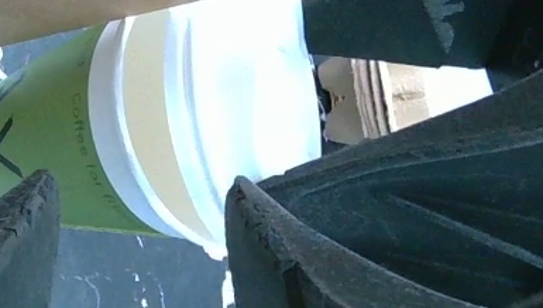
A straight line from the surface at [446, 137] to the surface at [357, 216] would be 30 mm long.
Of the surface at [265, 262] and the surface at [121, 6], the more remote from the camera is the surface at [121, 6].
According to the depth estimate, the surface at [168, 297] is 320 mm from the camera.
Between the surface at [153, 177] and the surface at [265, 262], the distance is 62 mm.
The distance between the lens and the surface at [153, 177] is 158 mm.
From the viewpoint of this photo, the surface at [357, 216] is 154 mm away.
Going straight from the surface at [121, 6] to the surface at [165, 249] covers 192 mm.
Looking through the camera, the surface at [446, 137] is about 135 mm away.
